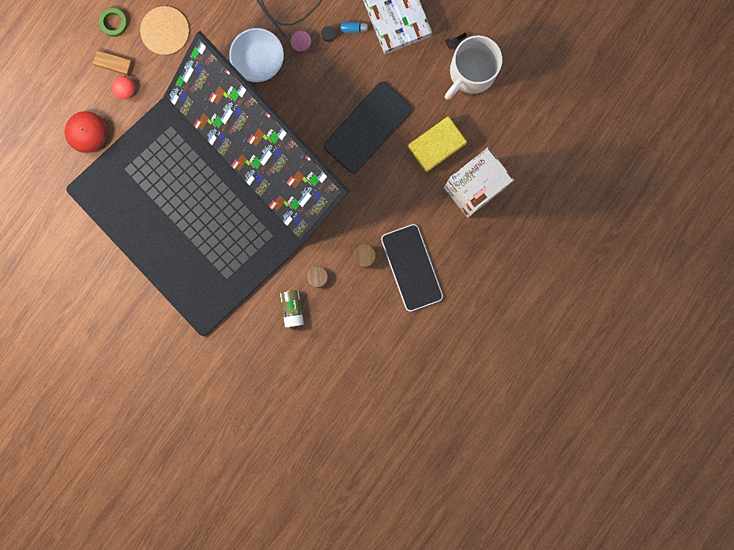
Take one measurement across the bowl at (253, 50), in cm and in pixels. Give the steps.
True size ≈ 9.2 cm
Edges: (238, 35), (276, 72)
Size in the image = √((276 - 238)² + (72 - 35)²) = 53 px
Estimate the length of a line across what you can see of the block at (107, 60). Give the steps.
True size ≈ 6.5 cm
Edges: (95, 57), (130, 68)
Size in the image = √((130 - 95)² + (68 - 57)²) = 37 px
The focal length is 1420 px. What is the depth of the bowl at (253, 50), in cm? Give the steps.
Depth = focal length × true size / size in the image = 1420 × 9.2 / 53 = 246.5 cm
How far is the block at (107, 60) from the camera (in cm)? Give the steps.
Depth = focal length × true size / size in the image = 1420 × 6.5 / 37 = 249.5 cm
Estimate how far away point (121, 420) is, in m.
2.48
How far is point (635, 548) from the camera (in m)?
2.47
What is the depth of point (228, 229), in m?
2.47
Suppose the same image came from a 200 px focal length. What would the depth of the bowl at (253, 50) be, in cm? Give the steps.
Depth = focal length × true size / size in the image = 200 × 9.2 / 53 = 34.7 cm
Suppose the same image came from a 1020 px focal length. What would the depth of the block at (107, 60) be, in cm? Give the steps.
Depth = focal length × true size / size in the image = 1020 × 6.5 / 37 = 179.2 cm
